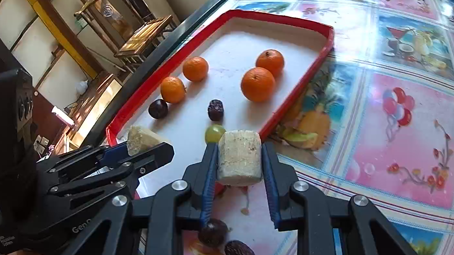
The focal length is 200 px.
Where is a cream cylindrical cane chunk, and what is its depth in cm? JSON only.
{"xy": [240, 147], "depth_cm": 11.0}
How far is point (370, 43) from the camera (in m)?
0.205
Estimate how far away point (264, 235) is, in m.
0.131
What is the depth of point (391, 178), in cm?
11.7
